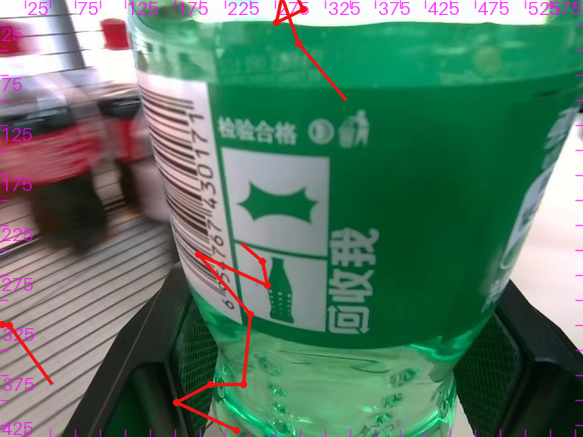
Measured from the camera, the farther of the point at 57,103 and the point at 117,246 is the point at 117,246.
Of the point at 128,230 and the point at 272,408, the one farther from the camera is the point at 128,230.
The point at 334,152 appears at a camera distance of 0.044 meters.
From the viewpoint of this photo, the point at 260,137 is 0.045 meters away.
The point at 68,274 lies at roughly 0.298 meters from the camera.
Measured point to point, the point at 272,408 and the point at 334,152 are 0.053 meters apart.
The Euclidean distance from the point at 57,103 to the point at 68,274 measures 0.138 meters.
